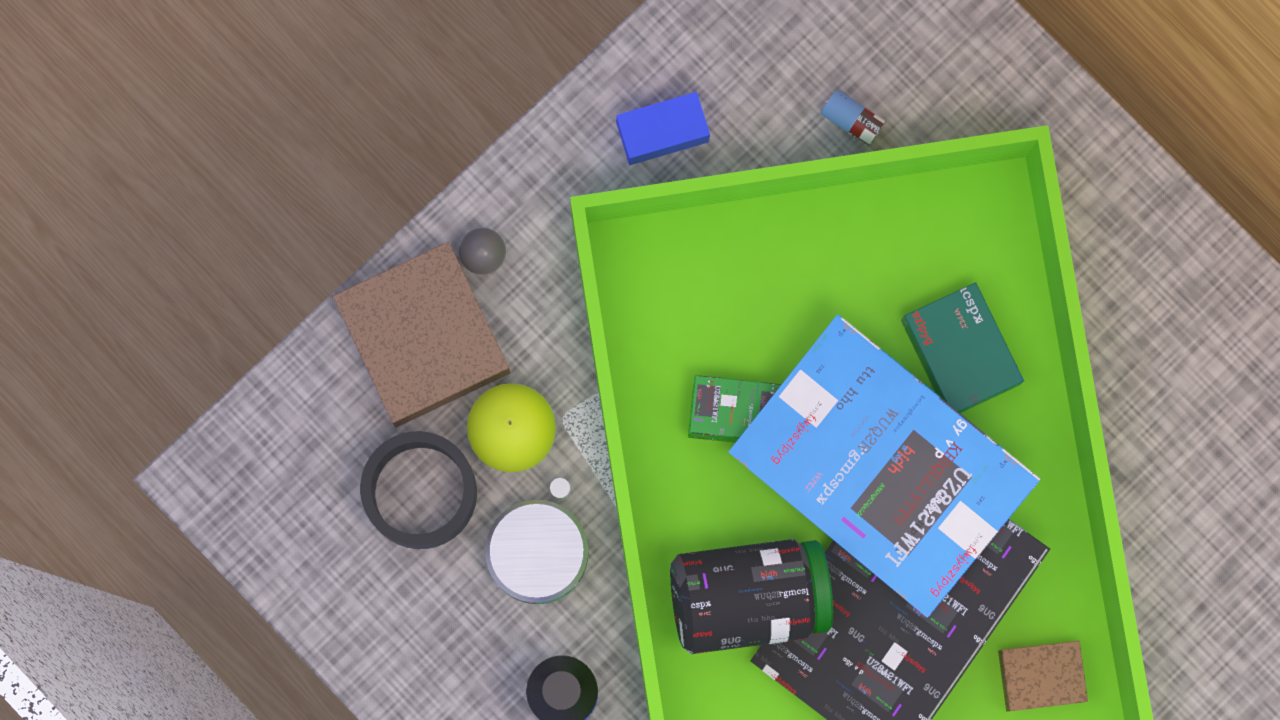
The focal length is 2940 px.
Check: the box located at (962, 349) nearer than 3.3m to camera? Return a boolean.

true

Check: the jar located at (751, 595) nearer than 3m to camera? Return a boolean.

true

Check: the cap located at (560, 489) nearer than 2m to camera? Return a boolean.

false

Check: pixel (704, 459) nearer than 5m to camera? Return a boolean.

true

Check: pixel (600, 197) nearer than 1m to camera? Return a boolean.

false

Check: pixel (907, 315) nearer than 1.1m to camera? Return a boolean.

false

